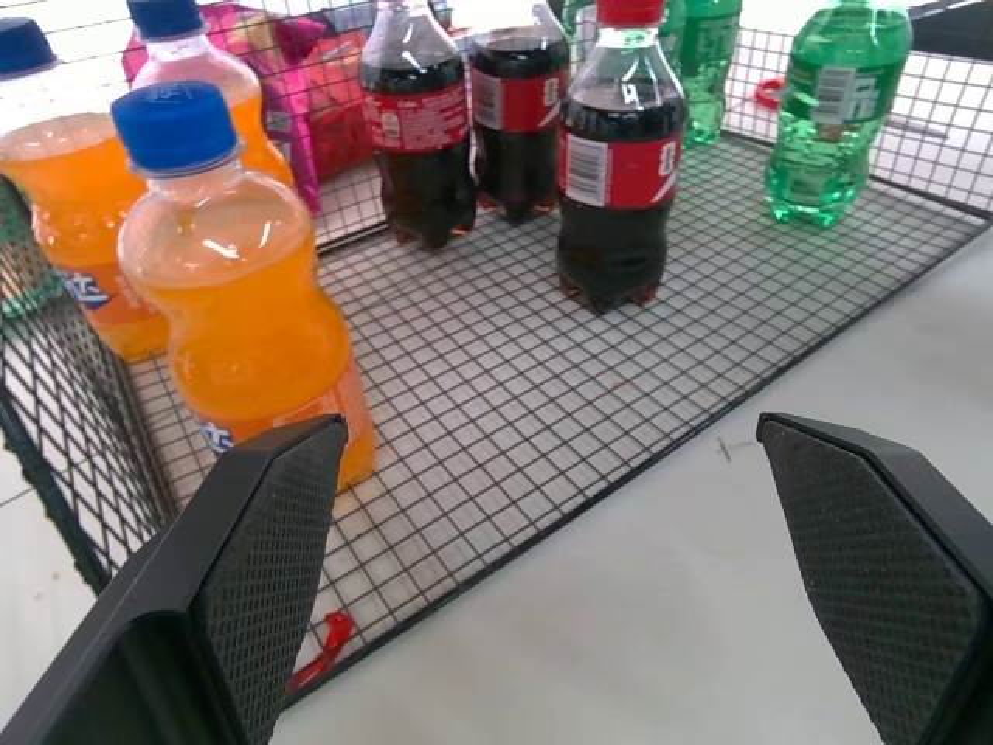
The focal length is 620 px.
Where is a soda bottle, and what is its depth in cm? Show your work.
Pixel: (626, 107)
Endpoints: (560, 148), (678, 162)
Apparent span = √((678 − 560)² + (162 − 148)²) = 119 px
Actual span ≈ 5.6 cm
Distance = focal length × actual span / apparent span = 620 × 5.6 / 119 = 29.2 cm
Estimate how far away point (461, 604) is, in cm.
22.1
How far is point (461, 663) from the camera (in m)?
0.205
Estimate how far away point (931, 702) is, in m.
0.064
